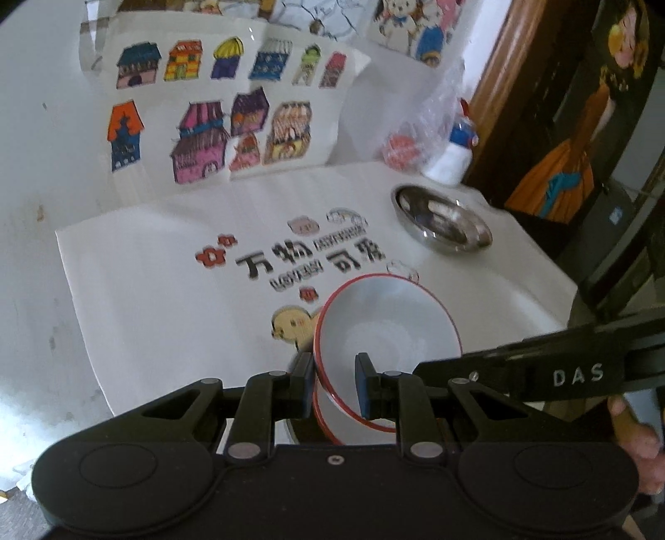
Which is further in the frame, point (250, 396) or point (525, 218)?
point (525, 218)

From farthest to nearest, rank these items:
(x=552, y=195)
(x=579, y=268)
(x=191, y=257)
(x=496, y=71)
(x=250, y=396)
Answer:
(x=579, y=268) → (x=552, y=195) → (x=496, y=71) → (x=191, y=257) → (x=250, y=396)

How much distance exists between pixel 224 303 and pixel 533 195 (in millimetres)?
1113

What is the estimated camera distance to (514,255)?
50.2 cm

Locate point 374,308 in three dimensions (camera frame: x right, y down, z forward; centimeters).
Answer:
(2.2, 1.3, 17.7)

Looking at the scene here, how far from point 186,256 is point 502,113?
71.4cm

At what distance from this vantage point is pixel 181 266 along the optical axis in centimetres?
28.0

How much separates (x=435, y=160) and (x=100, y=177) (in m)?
0.592

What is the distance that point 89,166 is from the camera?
9.60 inches

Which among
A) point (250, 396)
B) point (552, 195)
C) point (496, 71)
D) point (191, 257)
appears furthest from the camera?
point (552, 195)

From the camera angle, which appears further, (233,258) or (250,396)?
(233,258)

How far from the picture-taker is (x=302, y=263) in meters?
0.333

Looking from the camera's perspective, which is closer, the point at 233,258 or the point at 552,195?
the point at 233,258

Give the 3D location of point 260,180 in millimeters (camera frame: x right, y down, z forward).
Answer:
(-110, -155, 430)

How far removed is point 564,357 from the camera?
0.333ft

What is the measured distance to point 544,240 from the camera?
120.4 cm

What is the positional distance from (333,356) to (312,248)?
212 millimetres

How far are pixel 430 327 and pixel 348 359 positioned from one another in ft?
0.170

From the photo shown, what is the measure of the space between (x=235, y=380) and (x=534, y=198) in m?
1.162

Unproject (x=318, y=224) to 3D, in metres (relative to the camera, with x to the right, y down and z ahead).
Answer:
(-0.021, -0.079, 0.393)

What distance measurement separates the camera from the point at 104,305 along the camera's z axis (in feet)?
0.728

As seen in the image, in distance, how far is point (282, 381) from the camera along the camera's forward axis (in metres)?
0.101

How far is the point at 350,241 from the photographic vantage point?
1.267 feet
